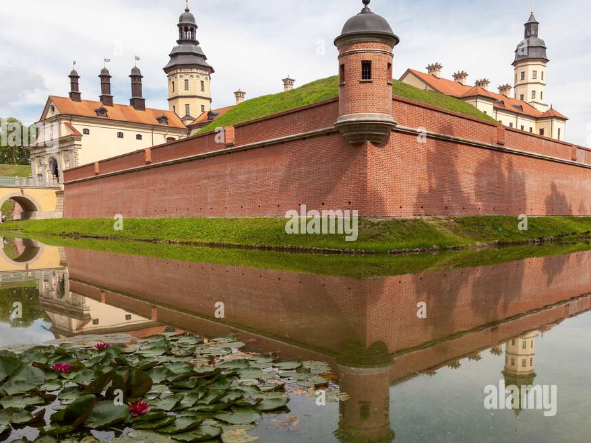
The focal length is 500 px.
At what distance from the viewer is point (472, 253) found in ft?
51.1

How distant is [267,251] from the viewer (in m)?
17.3

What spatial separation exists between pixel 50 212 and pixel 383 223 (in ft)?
144

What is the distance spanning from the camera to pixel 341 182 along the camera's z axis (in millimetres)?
17727

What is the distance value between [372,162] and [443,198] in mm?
4639

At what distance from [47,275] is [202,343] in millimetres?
8461

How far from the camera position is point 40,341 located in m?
5.92

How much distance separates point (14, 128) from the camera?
82.7 meters

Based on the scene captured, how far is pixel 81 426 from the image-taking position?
3.41 metres

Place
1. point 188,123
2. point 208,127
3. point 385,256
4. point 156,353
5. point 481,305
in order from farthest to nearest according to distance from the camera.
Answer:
point 188,123
point 208,127
point 385,256
point 481,305
point 156,353

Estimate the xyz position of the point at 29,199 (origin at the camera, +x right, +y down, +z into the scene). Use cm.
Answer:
(-2640, -210, 5117)

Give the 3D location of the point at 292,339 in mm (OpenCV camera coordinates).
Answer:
(-36, 1362, 5634)

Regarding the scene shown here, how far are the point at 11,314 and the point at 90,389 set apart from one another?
15.2ft

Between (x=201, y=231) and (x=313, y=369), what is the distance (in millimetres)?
19354

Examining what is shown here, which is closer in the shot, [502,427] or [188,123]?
[502,427]

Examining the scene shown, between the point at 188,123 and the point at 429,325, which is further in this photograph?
the point at 188,123

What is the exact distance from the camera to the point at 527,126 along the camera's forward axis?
65.4 m

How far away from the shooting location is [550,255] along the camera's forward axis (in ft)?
47.8

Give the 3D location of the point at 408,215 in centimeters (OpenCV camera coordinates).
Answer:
(416, -21, 1814)

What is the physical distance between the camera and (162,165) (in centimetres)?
2889

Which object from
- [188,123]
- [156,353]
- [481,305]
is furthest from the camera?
[188,123]

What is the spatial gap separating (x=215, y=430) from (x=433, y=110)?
1859 cm

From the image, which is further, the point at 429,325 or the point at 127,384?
the point at 429,325
